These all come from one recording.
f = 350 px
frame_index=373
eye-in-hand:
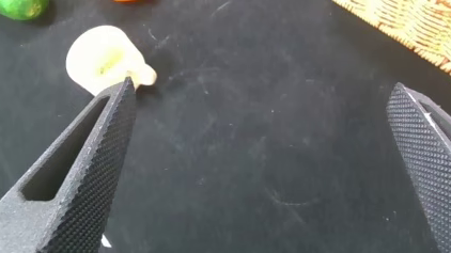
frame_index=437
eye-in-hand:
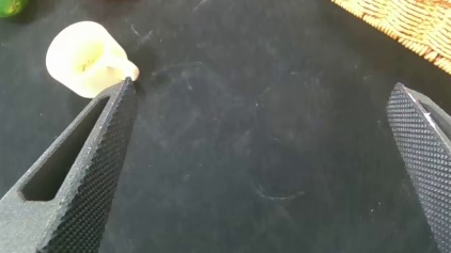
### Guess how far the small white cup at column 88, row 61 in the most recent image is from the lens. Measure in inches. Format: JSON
{"answer_in": 10.7}

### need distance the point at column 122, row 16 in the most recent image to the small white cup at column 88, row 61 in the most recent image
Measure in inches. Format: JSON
{"answer_in": 3.0}

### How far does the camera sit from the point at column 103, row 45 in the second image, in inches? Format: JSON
{"answer_in": 10.7}

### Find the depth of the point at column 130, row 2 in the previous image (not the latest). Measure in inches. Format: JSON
{"answer_in": 13.5}

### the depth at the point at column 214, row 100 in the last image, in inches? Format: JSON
{"answer_in": 10.9}

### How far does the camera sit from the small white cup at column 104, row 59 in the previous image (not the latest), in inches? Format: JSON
{"answer_in": 10.9}

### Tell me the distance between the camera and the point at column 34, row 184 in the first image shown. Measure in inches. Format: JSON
{"answer_in": 3.5}

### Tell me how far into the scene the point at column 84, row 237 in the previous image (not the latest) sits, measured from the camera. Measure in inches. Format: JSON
{"answer_in": 3.6}

